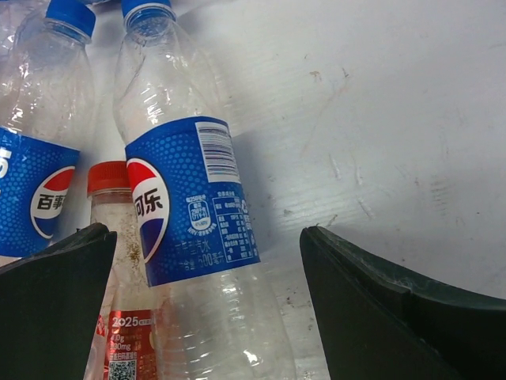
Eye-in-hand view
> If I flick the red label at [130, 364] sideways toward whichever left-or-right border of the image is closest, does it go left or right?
left
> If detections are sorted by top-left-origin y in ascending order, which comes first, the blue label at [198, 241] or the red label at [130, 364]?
the blue label
